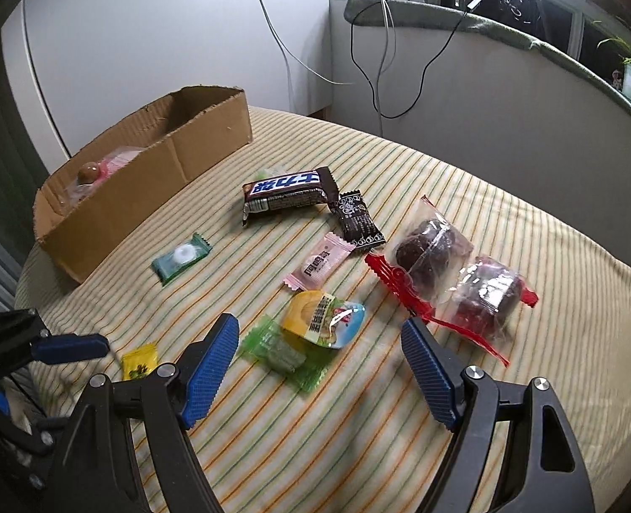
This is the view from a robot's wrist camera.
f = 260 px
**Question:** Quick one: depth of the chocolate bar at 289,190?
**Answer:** Around 18.5 centimeters.

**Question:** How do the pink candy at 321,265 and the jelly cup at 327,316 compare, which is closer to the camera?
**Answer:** The jelly cup.

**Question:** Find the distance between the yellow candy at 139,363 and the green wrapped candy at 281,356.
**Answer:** Around 9.1 centimeters.

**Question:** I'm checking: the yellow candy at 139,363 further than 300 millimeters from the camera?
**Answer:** No.

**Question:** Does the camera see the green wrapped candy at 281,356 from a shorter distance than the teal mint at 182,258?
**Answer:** Yes.

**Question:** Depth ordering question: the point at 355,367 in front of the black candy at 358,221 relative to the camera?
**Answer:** Yes.

